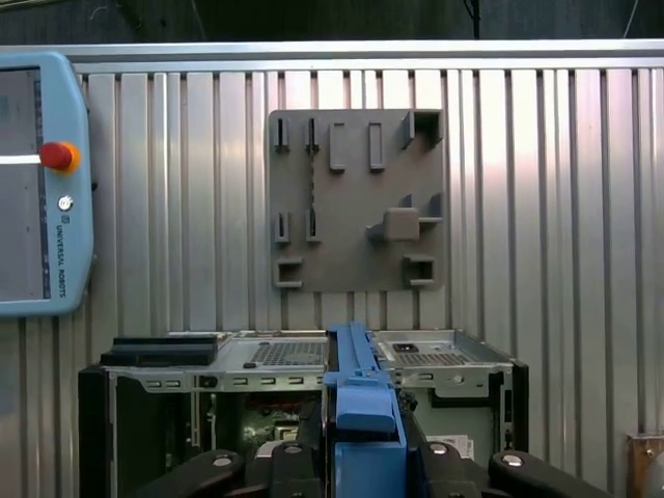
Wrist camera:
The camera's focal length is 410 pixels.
In camera coordinates, the surface at (397, 191) has a depth of 19.2 in.
For the surface at (84, 461) versus the surface at (32, 42), the deeper object is the surface at (32, 42).
Relative to the camera, the surface at (266, 208) sits at a depth of 19.4 in.
The range from the camera to the surface at (585, 326) is 19.7 in.
